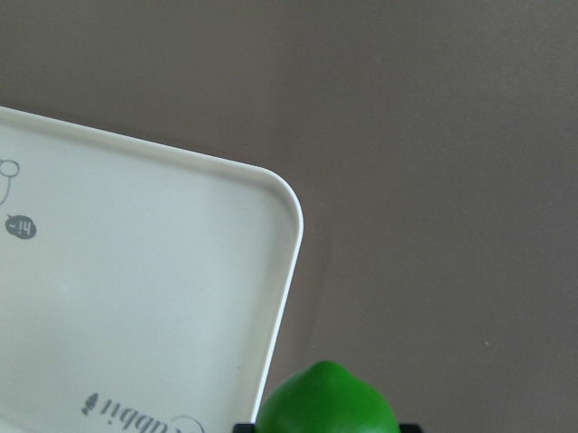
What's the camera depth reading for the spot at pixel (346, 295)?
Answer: That's 240 millimetres.
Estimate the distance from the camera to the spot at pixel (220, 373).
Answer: Approximately 254 millimetres.
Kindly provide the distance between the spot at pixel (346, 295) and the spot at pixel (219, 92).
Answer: My estimate is 150 millimetres.
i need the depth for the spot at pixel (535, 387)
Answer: About 213 millimetres from the camera.
